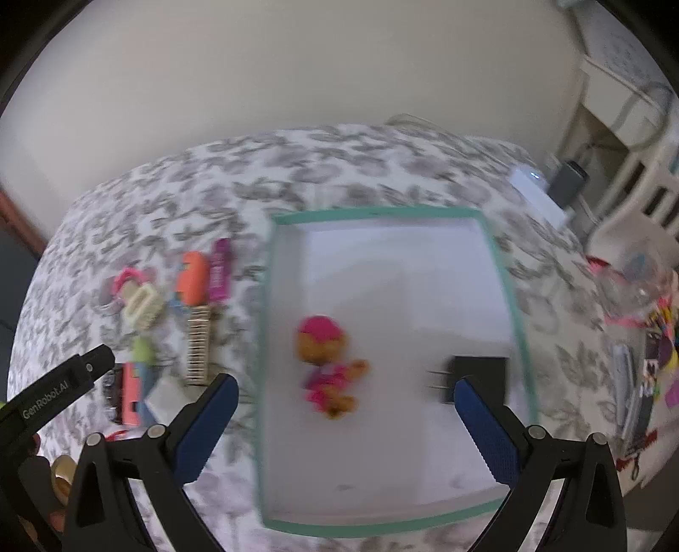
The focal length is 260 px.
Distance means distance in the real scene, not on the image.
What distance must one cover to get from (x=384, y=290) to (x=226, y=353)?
0.541ft

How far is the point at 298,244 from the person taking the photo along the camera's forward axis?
0.912 ft

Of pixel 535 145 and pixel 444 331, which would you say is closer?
pixel 444 331

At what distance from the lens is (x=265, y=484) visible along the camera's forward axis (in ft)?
0.578

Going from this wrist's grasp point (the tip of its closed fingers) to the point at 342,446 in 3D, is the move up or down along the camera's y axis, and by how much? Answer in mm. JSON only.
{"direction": "down", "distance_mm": 84}

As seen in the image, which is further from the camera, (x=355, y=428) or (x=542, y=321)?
(x=542, y=321)

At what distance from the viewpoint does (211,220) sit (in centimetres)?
31.1

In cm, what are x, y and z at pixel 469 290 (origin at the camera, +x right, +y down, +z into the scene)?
(12.7, -0.9, 24.3)

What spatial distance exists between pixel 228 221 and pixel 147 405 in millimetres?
243

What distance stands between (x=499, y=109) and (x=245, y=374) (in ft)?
1.971

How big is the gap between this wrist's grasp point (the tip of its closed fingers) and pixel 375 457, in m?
0.109

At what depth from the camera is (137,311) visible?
0.223 meters

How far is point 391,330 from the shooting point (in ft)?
0.756

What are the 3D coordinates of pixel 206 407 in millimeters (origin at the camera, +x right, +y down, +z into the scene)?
(-50, 39, 80)

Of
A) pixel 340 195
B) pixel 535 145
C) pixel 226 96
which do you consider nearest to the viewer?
pixel 340 195

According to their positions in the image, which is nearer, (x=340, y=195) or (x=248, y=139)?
(x=340, y=195)

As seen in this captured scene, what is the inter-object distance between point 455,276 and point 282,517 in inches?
10.93

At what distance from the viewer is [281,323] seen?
0.785ft

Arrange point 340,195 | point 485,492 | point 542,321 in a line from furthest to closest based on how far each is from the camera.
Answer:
point 340,195
point 542,321
point 485,492

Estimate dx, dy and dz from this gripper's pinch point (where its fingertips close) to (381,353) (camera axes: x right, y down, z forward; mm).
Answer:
(31, 11, 92)

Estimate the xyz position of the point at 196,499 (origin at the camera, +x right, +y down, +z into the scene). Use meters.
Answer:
(-0.142, 0.192, 0.164)

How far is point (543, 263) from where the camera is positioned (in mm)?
256

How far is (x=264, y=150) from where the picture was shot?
0.376m

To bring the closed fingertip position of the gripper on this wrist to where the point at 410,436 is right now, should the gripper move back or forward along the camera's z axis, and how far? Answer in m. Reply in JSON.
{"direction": "forward", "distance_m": 0.059}

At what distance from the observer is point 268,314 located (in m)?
0.229

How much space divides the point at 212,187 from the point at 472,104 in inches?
19.22

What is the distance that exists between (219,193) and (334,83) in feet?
0.923
